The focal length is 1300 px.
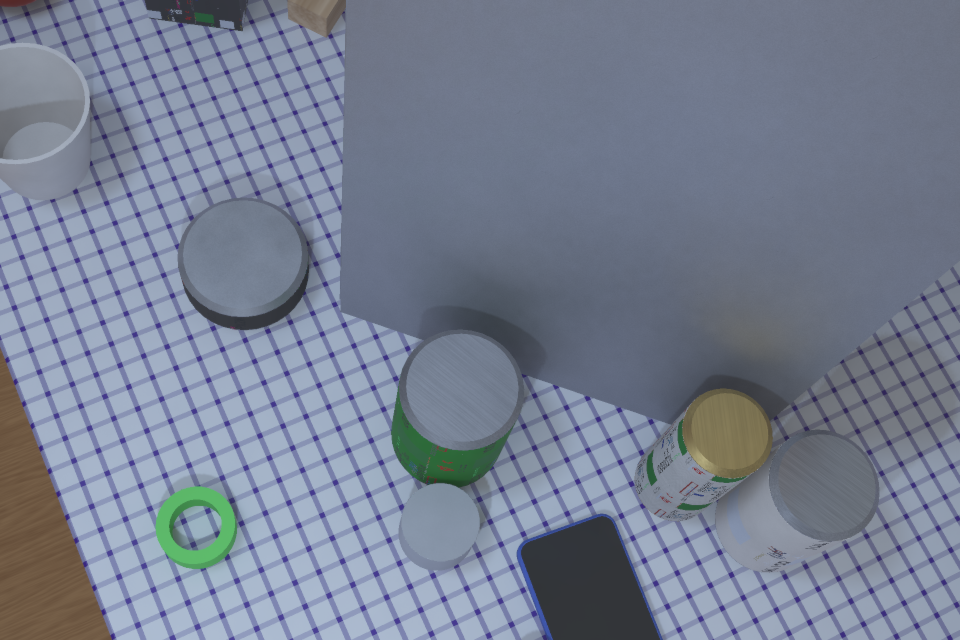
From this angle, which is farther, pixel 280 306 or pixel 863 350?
pixel 863 350

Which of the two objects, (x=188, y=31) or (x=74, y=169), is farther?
(x=188, y=31)

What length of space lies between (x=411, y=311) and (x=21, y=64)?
0.993ft

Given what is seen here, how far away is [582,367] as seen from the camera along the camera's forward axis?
83.7 cm

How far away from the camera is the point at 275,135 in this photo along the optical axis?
3.034 feet

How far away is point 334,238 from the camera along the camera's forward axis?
2.962ft

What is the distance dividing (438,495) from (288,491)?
10.1 cm

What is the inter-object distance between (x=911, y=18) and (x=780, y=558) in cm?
44.3

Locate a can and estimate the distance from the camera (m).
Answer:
(243, 263), 0.852 m

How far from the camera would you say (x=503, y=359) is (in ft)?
2.52

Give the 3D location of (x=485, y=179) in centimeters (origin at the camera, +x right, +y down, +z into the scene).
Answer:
(0.3, -6.9, 64.3)

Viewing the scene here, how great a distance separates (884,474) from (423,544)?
32.4 cm

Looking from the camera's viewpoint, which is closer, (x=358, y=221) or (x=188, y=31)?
(x=358, y=221)

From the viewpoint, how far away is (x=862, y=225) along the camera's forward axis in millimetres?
572

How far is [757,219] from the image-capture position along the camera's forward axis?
59.5 cm

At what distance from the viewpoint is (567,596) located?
828 mm

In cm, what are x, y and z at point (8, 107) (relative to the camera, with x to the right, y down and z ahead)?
(-31.8, -14.3, 87.8)

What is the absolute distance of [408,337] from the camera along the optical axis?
0.88m
